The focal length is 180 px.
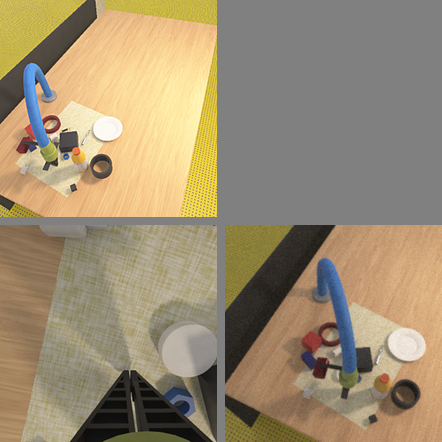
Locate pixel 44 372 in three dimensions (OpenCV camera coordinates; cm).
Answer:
(-6.1, 3.8, 17.8)

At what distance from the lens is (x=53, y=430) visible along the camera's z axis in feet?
0.641

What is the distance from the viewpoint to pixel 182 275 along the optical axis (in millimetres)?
149

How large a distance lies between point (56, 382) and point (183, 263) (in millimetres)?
159

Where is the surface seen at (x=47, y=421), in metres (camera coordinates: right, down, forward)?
(-0.064, 0.092, 0.193)

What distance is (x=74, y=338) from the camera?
16.8 cm

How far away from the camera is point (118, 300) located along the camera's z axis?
0.515ft

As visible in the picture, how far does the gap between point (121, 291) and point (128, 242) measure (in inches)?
1.53

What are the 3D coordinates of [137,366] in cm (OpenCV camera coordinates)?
(2.8, 3.1, 17.2)

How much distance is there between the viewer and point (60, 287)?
6.17 inches

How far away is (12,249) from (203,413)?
23.5cm

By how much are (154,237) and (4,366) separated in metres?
0.179

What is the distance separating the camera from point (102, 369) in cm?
17.5

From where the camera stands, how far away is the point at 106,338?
166mm

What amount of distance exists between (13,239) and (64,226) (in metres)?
0.050

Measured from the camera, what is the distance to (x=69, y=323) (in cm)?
16.5

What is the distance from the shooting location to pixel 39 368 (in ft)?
0.582
